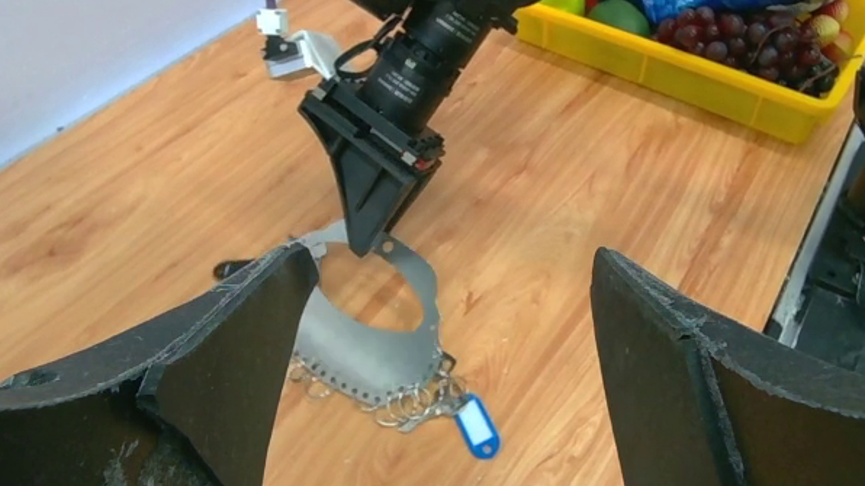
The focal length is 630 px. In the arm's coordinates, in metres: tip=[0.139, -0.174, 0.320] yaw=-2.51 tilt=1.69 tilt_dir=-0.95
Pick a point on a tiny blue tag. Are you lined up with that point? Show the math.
Tiny blue tag: pixel (475, 422)
Spot straight below the gripper: below the image
Offset right in the image ≈ -0.001 m
Offset up in the image ≈ 0.105 m
Image right, in the arm's axes = (cos(yaw), sin(yaw)) = (cos(-2.51), sin(-2.51)) = (-0.807, -0.590)
Image up, in the arm's axes = (-sin(yaw), cos(yaw)) = (0.590, -0.807)
Move = offset right × image right + offset up × image up = -0.001 × (-0.807, -0.590) + 0.105 × (0.590, -0.807) = (0.063, -0.084) m
Target = tip + move = (0.139, -0.174) + (0.063, -0.084) = (0.202, -0.258) m
Distance to move = √(0.063² + (-0.084)²) = 0.105 m
Lined up (within 0.02 m)? 0.105 ≥ 0.02, so no
